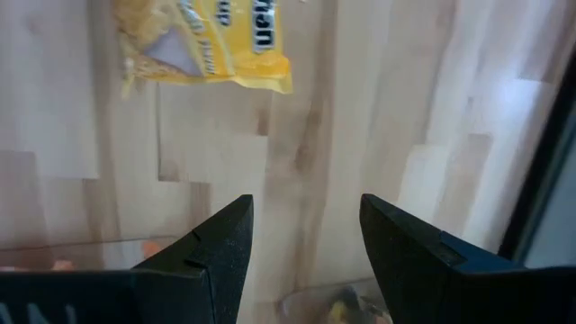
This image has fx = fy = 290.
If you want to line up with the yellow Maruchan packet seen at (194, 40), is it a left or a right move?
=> left
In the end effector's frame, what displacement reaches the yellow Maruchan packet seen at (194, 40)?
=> Left 6.7 centimeters, up 6.3 centimeters and forward 10.1 centimeters.
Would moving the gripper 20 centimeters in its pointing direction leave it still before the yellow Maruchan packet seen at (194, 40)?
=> No.
